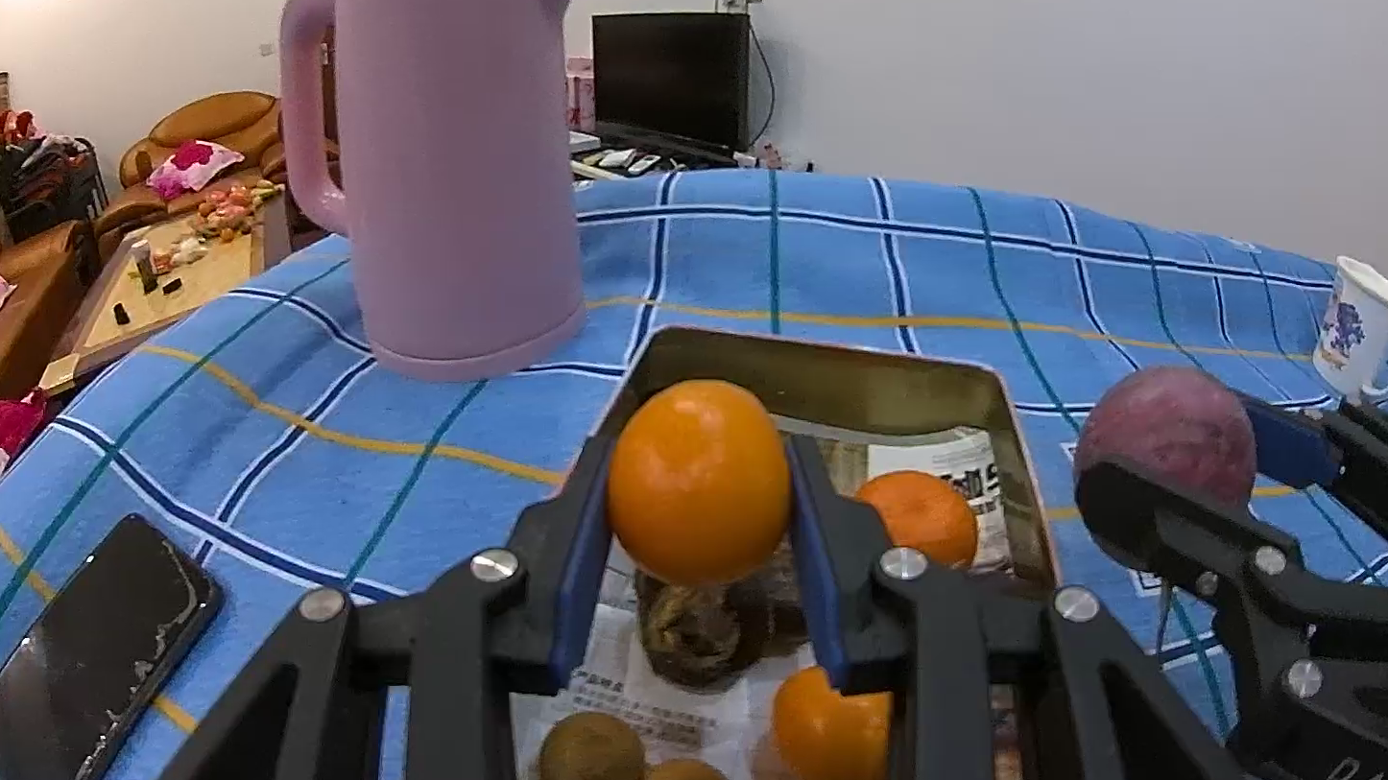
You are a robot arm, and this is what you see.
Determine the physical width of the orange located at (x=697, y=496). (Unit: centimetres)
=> 3 centimetres
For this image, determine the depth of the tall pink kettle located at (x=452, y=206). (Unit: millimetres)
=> 258 millimetres
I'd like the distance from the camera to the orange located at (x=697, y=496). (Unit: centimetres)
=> 9 centimetres
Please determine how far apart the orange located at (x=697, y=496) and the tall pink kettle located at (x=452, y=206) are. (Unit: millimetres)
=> 216 millimetres
